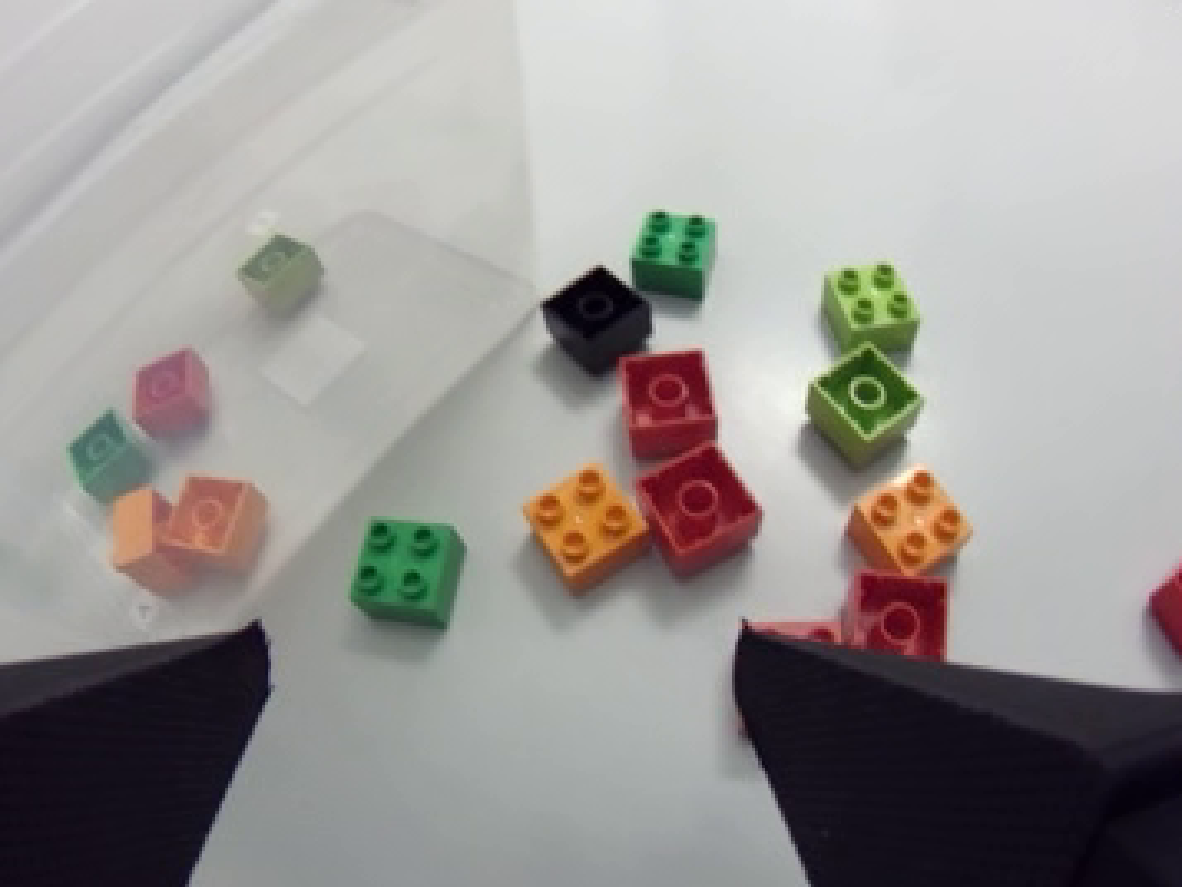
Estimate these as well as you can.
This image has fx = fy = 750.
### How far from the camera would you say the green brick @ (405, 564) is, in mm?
It's 252 mm away.

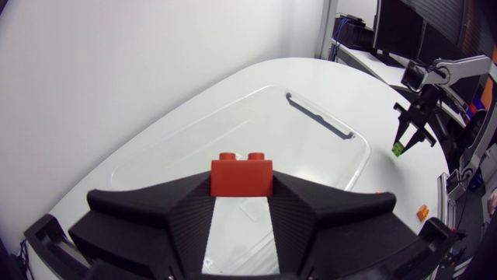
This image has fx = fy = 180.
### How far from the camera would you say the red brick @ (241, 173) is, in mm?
It's 89 mm away.

